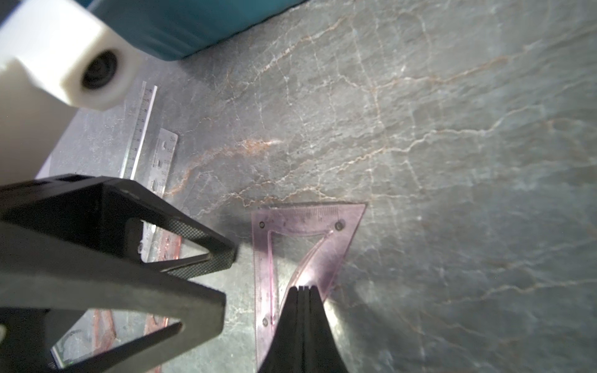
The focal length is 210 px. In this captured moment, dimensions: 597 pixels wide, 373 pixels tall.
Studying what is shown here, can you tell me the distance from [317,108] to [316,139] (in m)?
0.016

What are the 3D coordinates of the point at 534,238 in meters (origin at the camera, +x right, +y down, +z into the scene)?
(0.080, 0.018, 0.071)

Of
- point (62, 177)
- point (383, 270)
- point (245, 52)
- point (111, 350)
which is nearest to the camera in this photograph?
point (111, 350)

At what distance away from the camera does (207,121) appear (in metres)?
0.168

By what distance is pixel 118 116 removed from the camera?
262 mm

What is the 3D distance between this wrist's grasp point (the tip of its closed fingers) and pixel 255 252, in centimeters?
4.6

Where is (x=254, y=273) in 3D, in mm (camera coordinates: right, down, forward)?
(-27, 53, 130)

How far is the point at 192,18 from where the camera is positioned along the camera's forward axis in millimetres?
137

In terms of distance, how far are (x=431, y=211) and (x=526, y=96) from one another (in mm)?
50

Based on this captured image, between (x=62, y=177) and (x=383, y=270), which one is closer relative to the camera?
(x=383, y=270)

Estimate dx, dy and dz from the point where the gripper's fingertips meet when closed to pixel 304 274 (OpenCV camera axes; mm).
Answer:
(3, -4, 18)

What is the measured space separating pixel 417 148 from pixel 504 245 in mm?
44

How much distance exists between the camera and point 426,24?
0.093 m

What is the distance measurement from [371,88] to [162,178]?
19.2 cm

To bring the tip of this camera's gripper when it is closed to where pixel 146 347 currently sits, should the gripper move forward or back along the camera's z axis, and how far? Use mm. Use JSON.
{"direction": "back", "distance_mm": 24}

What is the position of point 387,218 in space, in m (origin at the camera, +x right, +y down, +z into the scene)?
(0.040, 0.015, 0.094)

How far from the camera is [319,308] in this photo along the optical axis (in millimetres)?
79

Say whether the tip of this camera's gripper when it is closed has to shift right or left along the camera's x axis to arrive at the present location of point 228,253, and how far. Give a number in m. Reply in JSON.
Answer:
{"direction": "left", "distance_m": 0.044}

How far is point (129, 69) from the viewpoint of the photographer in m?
0.077

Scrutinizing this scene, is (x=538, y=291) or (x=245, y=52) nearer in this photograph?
(x=538, y=291)

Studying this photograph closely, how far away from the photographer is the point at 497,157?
0.254ft

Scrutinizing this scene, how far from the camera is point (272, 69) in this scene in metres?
0.136

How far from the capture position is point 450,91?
0.086 metres

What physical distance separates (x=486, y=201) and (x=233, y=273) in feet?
0.454

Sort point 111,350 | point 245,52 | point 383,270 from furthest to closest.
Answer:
point 245,52 > point 383,270 > point 111,350
